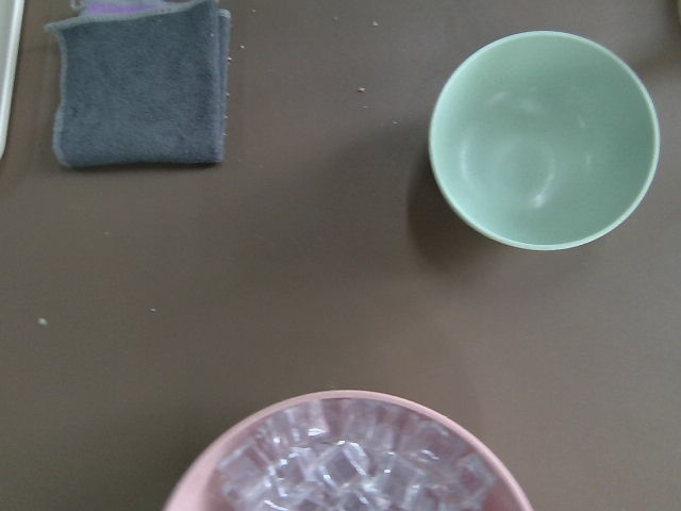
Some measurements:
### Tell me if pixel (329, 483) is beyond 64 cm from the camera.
no

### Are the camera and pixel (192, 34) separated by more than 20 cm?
yes

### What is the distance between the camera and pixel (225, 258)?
35.8 cm

